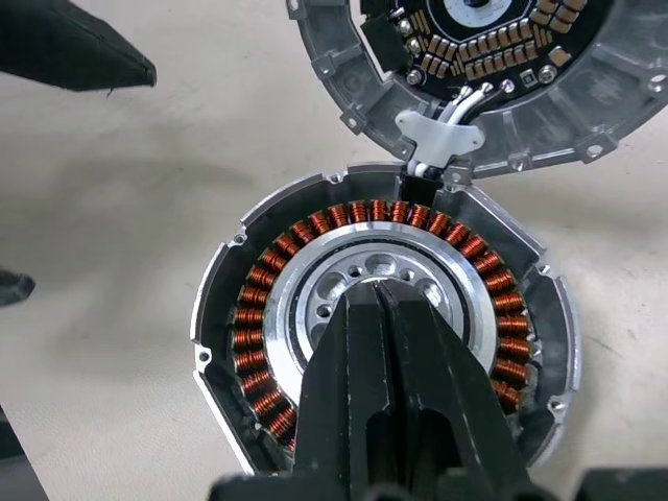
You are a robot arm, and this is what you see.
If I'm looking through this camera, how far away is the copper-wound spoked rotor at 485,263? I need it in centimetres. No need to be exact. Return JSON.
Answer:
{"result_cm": 11}
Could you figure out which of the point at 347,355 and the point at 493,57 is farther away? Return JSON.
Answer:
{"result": "point at 493,57"}
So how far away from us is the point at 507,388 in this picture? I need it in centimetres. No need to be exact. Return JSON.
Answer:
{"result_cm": 10}
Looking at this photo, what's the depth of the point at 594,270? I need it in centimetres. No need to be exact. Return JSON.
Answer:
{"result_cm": 13}
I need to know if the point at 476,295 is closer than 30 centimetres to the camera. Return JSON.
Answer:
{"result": true}
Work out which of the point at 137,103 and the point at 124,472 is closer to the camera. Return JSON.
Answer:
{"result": "point at 124,472"}
